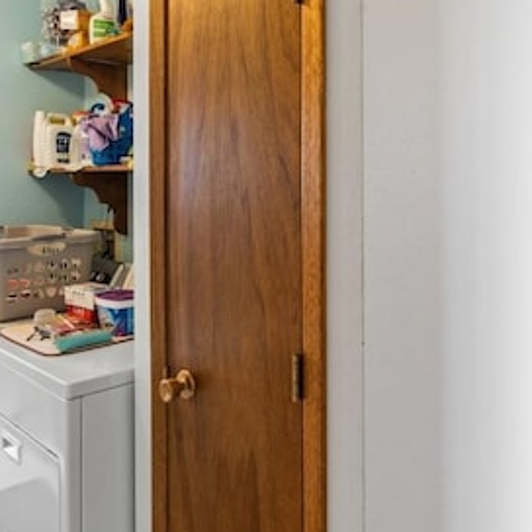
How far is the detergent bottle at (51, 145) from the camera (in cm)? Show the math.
Opposite edges: (45, 111), (45, 171)
Physical size ≈ 25.6 cm
Apparent size = 171 − 111 = 60 px
Focal length ≈ 590 px
Distance from the camera = focal length × physical size / apparent size = 590 × 25.6 / 60 = 251.7 cm
